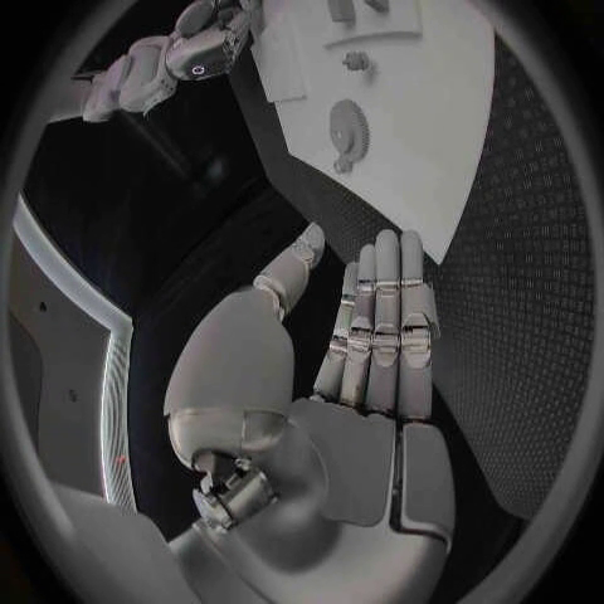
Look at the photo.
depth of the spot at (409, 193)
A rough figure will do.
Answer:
It's about 5 inches away.
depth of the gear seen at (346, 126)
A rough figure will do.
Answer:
It's about 5 inches away.
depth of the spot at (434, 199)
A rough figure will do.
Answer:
It's about 4 inches away.
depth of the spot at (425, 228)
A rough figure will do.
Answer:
It's about 5 inches away.
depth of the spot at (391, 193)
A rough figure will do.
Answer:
It's about 6 inches away.
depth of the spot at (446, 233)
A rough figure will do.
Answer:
It's about 4 inches away.
